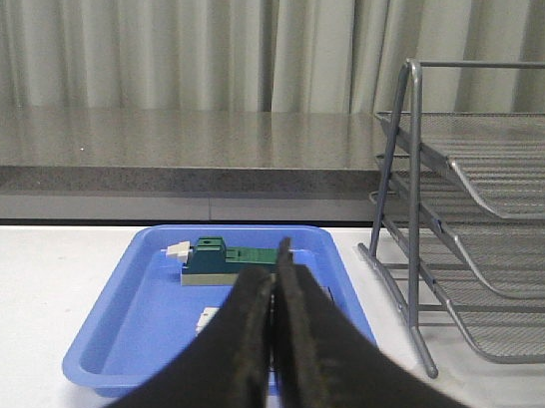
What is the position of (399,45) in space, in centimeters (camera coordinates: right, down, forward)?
(32.1, -40.0, 122.5)

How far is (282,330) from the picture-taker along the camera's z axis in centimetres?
9.7

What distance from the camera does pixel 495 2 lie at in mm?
1232

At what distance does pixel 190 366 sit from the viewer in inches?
2.89

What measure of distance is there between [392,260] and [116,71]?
0.922m

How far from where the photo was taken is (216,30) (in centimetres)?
120.3

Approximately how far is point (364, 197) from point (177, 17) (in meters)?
0.750

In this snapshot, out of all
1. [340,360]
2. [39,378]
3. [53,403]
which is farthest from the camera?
[39,378]

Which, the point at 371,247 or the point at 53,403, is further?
the point at 371,247

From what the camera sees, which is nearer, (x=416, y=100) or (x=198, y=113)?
(x=416, y=100)

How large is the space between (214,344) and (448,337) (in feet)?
1.554

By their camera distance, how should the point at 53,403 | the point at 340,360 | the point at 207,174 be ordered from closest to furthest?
the point at 340,360 < the point at 53,403 < the point at 207,174

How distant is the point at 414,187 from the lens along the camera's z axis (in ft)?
1.555

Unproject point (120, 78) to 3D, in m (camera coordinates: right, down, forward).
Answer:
(-0.394, -0.326, 1.261)

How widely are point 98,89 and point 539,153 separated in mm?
1031

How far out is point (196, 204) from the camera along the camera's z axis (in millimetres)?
762

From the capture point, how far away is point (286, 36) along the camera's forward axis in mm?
1210

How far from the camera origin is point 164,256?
2.132ft

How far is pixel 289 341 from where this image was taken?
86mm

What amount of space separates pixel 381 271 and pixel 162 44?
0.880m

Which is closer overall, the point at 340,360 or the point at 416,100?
the point at 340,360

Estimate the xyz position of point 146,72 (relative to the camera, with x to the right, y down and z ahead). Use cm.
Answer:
(-31.6, -33.0, 121.7)

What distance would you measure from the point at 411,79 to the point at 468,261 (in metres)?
0.197
